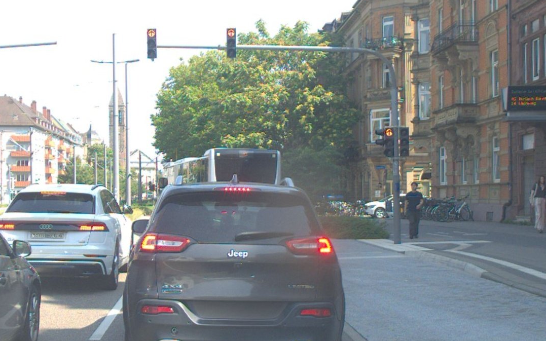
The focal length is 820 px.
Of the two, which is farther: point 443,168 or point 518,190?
point 443,168

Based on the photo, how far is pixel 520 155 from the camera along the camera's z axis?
35.5 m

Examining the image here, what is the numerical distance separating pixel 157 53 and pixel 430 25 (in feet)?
91.5

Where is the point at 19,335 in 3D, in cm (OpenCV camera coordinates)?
(-232, 143, 729)

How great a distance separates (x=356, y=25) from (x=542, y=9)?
42062 millimetres

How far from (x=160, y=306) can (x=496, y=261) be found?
11.0m

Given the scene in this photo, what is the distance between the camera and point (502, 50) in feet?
122

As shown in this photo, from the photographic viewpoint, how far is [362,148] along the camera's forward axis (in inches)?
2630

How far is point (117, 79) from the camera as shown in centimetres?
4454

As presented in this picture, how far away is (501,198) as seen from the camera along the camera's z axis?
122ft

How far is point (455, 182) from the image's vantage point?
144ft

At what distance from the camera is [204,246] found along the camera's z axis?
619 centimetres

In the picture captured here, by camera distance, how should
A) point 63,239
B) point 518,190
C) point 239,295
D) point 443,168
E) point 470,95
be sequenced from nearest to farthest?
1. point 239,295
2. point 63,239
3. point 518,190
4. point 470,95
5. point 443,168

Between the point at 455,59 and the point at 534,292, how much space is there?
30.9 m

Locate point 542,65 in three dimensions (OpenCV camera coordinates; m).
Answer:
(9.54, -3.56, 29.97)

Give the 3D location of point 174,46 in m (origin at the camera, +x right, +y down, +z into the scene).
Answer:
(-2.85, -3.39, 23.52)

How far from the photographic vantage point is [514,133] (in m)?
36.0

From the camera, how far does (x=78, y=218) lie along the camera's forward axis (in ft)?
40.4

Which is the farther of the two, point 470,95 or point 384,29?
point 384,29

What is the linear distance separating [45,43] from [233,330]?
18260 millimetres

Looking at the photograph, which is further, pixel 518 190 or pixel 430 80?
pixel 430 80

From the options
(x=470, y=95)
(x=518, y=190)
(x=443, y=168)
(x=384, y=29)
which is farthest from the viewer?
(x=384, y=29)

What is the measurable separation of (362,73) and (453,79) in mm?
23654
